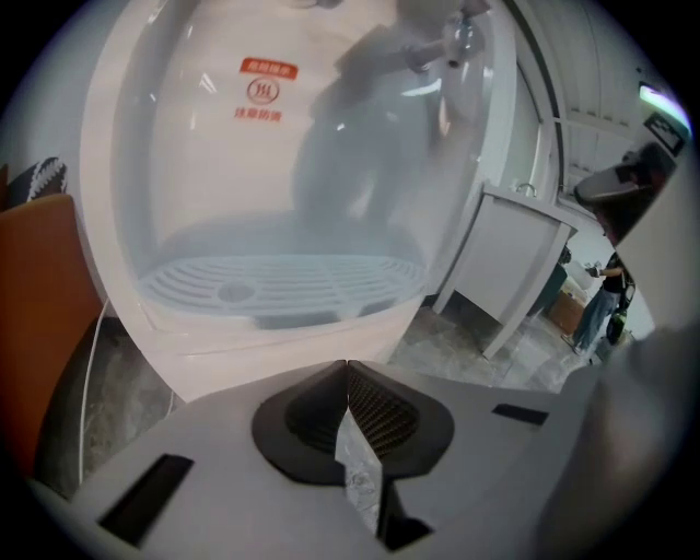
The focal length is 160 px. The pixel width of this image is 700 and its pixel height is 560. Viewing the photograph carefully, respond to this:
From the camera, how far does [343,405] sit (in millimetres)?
95

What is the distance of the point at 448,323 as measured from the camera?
0.863 m

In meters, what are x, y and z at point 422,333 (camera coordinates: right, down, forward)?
(0.369, 0.274, 0.750)

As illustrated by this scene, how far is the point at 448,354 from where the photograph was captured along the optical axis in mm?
658

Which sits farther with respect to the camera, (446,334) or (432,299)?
(432,299)

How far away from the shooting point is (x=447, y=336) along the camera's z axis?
766 millimetres

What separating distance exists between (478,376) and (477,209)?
2.685 feet

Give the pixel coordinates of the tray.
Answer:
(278,286)

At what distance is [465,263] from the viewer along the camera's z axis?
2.557 feet

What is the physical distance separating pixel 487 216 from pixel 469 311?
0.672 meters

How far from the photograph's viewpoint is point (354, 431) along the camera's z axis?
0.422 m

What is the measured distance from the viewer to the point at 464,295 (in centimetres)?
80.2

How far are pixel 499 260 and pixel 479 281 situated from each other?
0.149 m

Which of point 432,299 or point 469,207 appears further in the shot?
point 432,299

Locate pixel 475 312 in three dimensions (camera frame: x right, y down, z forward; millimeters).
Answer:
(899, 246, 984)

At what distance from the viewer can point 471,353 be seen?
0.689m

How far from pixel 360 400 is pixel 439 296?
38.87 inches
